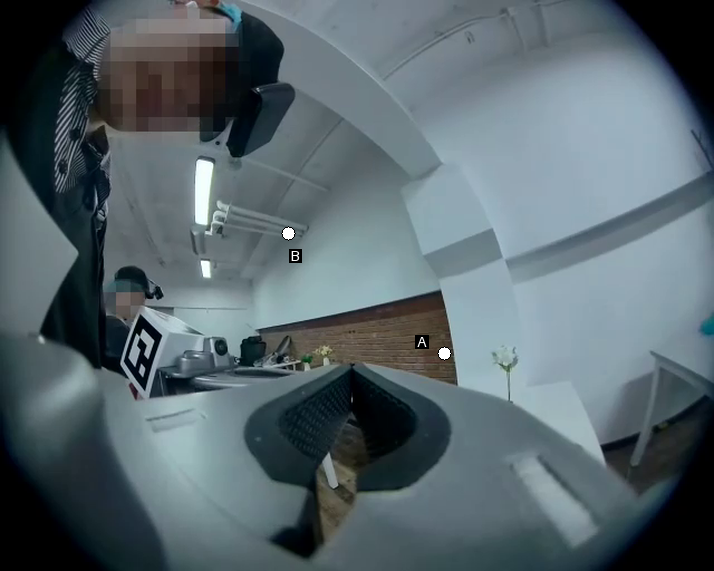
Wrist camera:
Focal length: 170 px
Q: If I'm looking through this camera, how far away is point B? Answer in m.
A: 2.52 m.
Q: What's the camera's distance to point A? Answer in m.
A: 1.12 m.
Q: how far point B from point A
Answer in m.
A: 2.58 m.
